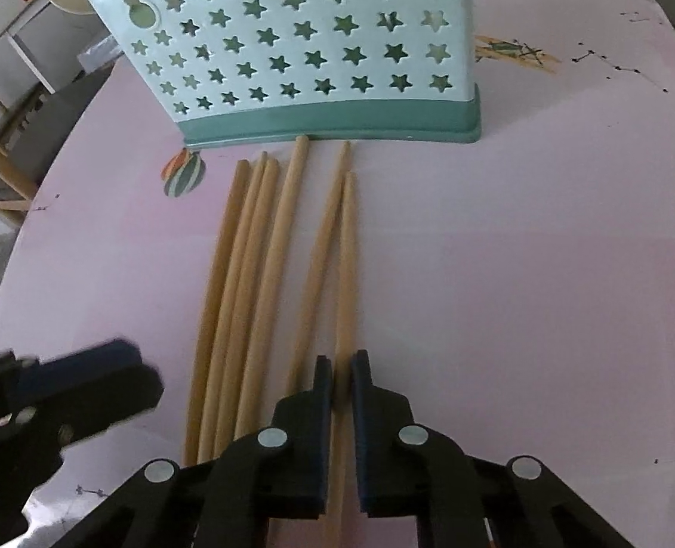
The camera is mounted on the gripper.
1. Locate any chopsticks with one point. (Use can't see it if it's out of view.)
(x=247, y=289)
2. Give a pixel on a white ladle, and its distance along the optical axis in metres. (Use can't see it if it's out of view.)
can't see it
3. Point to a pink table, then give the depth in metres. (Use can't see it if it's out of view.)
(x=582, y=301), 0.121 m
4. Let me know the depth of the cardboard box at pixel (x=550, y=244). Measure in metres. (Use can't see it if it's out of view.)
can't see it
